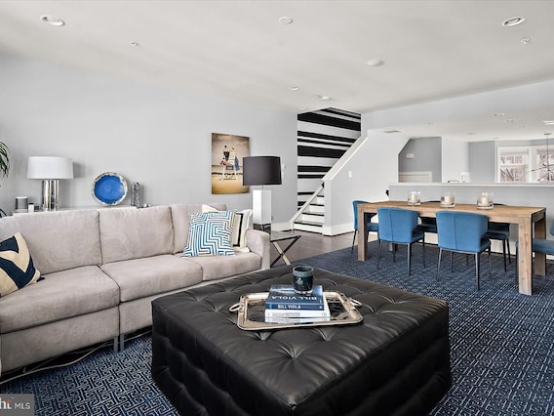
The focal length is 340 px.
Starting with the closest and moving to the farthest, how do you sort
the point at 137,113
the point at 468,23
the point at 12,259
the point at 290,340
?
the point at 290,340, the point at 12,259, the point at 468,23, the point at 137,113

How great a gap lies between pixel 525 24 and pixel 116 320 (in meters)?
4.25

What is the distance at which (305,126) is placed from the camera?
775 centimetres

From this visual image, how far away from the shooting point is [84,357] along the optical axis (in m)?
2.18

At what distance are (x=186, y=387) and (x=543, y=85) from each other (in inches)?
243

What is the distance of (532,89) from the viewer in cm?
515

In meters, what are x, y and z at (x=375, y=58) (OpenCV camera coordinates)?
(1.17, -1.77, 4.04)

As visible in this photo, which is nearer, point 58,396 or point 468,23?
point 58,396

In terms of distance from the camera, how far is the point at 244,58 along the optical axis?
13.2ft

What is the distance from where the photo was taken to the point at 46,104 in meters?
4.25

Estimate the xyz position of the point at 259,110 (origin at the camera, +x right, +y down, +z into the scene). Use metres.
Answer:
(-0.33, -1.89, 6.67)

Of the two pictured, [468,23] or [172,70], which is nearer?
[468,23]

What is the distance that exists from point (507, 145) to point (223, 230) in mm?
10112

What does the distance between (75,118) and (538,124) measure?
27.0 ft

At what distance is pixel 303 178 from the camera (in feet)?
26.2

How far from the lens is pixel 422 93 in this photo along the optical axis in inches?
224

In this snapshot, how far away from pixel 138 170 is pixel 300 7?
3338 mm

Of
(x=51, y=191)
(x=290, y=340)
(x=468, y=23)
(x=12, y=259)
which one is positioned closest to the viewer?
(x=290, y=340)

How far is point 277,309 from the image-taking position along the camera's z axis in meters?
1.54

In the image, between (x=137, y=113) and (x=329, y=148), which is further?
(x=329, y=148)

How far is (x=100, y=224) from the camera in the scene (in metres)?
2.85

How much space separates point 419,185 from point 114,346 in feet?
17.6

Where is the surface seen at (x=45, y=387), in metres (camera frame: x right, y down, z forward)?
(-1.25, 0.97, 1.86)
